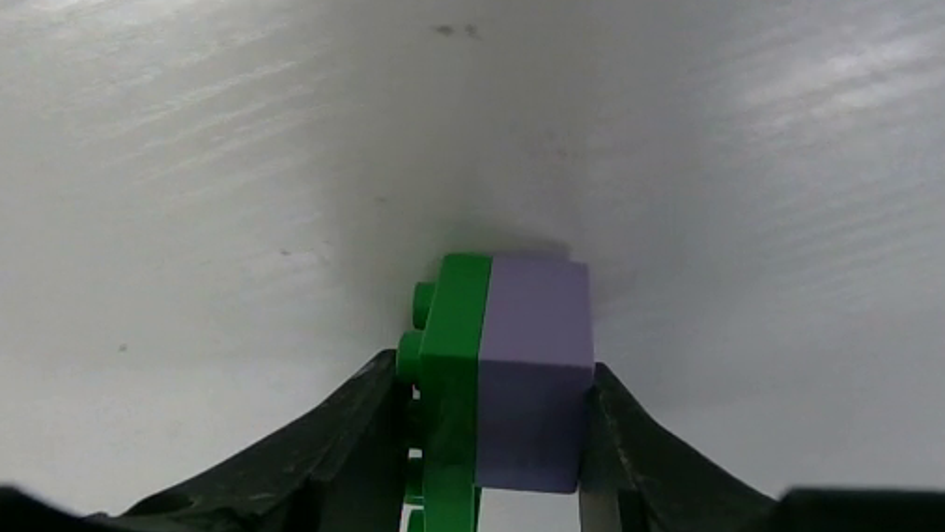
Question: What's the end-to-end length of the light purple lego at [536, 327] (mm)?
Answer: 44 mm

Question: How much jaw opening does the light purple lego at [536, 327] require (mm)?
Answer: 19 mm

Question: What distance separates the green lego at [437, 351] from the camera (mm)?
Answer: 121 mm

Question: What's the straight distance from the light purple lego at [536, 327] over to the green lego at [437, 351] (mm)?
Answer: 19 mm

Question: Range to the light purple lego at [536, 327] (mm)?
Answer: 129 mm

